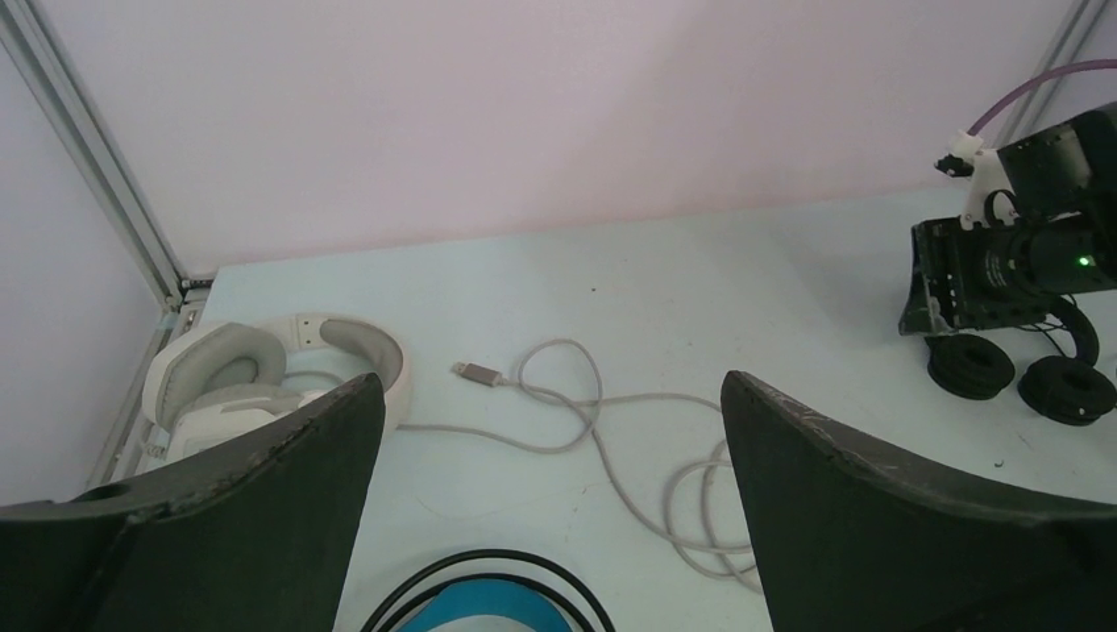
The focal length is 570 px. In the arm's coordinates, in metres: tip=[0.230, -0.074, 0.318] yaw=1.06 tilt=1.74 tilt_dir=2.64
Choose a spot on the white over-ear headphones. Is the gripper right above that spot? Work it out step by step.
White over-ear headphones: at (215, 394)
Spot straight below the gripper: below the image
Error right in the image ≈ -0.261 m
Error up in the image ≈ 0.184 m
Image right, in the arm's axes = (cos(yaw), sin(yaw)) = (cos(1.06), sin(1.06)) = (0.489, 0.872)
Image up, in the arm's axes = (-sin(yaw), cos(yaw)) = (-0.872, 0.489)
Move = error right · image right + error up · image up = -0.261 · (0.489, 0.872) + 0.184 · (-0.872, 0.489) = (-0.288, -0.138) m
New position = tip + move = (0.230, -0.074) + (-0.288, -0.138) = (-0.058, -0.212) m
Distance to move = √((-0.288)² + (-0.138)²) = 0.319 m
Lined up (within 0.02 m)? 0.319 ≥ 0.02, so no
